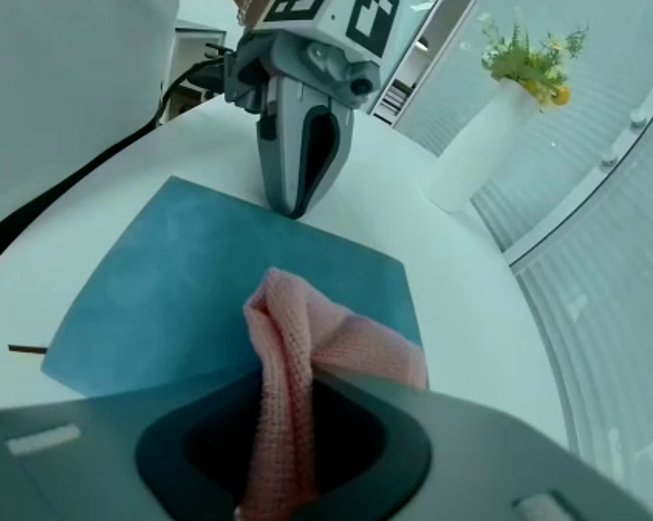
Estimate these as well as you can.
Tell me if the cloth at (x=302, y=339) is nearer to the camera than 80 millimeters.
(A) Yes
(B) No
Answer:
(B)
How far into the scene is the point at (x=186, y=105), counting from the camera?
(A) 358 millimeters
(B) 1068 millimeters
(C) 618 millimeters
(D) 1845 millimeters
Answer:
(D)
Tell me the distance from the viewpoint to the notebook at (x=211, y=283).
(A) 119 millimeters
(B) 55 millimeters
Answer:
(A)
